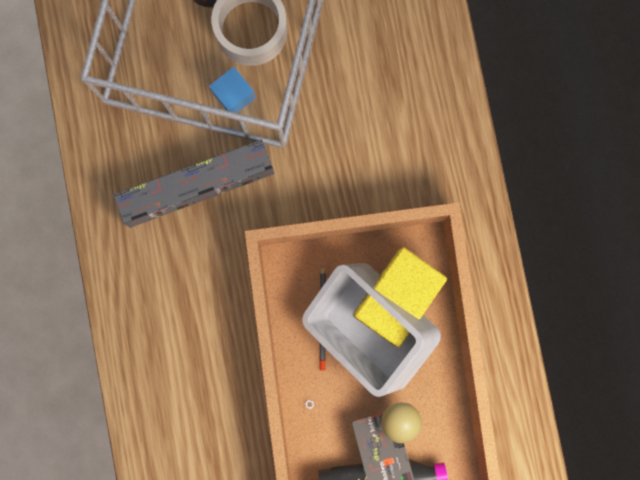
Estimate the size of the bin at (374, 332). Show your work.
Physical size: about 14.9 cm
Opposite edges: (323, 286), (416, 371)
Size in the image = sqrt((416 - 323)^2 + (371 - 286)^2) = 126 px
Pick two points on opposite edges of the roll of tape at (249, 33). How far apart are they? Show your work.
Physical size: about 9.0 cm
Opposite edges: (214, 33), (286, 33)
Size in the image = 286 - 214 = 72 px
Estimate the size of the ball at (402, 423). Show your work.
Physical size: about 4.6 cm
Opposite edges: (387, 408), (415, 436)
Size in the image = sqrt((415 - 387)^2 + (436 - 408)^2) = 40 px
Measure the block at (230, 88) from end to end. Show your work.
Physical size: about 4.6 cm
Opposite edges: (221, 77), (244, 106)
Size in the image = sqrt((244 - 221)^2 + (106 - 77)^2) = 37 px
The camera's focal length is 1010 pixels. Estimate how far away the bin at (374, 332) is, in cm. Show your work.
Depth = focal length * physical size / size in the image = 1010 * 14.9 / 126 = 119.4 cm
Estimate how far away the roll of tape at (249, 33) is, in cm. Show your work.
Depth = focal length * physical size / size in the image = 1010 * 9.0 / 72 = 126.2 cm
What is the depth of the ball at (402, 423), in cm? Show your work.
Depth = focal length * physical size / size in the image = 1010 * 4.6 / 40 = 116.2 cm
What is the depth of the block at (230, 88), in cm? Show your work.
Depth = focal length * physical size / size in the image = 1010 * 4.6 / 37 = 125.6 cm
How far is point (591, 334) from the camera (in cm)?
151.8
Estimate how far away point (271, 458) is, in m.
1.265
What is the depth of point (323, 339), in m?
1.218
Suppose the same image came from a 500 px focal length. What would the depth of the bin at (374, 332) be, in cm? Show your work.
Depth = focal length * physical size / size in the image = 500 * 14.9 / 126 = 59.1 cm
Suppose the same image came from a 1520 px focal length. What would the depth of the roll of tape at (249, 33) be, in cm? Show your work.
Depth = focal length * physical size / size in the image = 1520 * 9.0 / 72 = 190.0 cm
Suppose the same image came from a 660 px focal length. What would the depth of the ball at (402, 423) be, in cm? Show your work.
Depth = focal length * physical size / size in the image = 660 * 4.6 / 40 = 75.9 cm
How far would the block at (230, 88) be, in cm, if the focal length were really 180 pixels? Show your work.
Depth = focal length * physical size / size in the image = 180 * 4.6 / 37 = 22.4 cm
